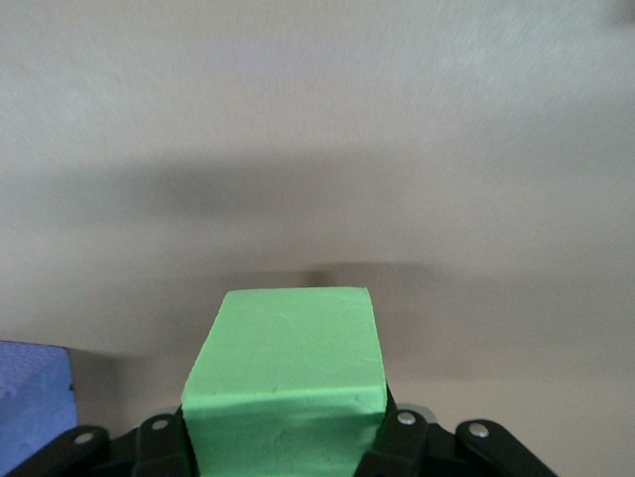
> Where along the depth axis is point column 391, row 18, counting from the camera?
about 6.5 inches
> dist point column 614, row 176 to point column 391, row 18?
about 5.0 inches
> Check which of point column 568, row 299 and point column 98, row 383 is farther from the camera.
point column 98, row 383
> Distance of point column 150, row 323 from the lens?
about 8.7 inches
